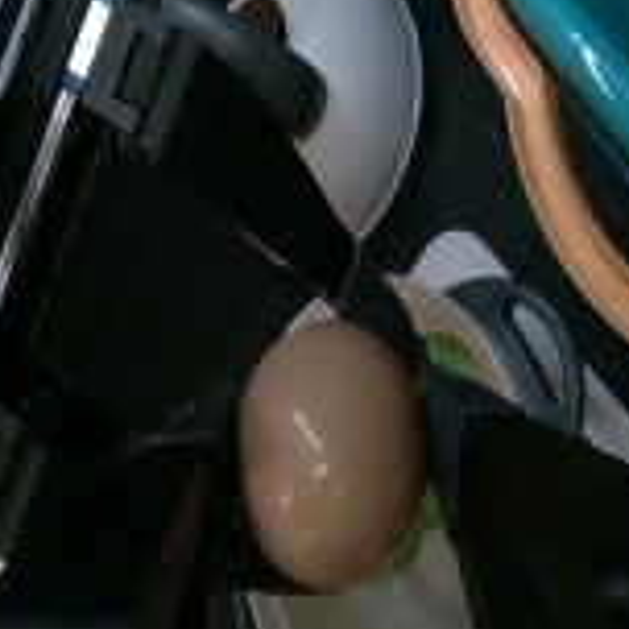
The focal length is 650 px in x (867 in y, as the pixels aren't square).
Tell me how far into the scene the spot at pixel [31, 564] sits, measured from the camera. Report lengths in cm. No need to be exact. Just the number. 8
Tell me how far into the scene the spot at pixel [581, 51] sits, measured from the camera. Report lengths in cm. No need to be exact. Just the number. 12
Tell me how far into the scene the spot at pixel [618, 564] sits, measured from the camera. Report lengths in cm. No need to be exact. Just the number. 8
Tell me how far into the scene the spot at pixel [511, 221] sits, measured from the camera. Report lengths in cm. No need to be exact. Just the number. 28
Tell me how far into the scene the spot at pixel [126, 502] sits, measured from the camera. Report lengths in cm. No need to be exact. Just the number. 9
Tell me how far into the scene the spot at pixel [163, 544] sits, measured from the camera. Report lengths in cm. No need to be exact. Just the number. 8
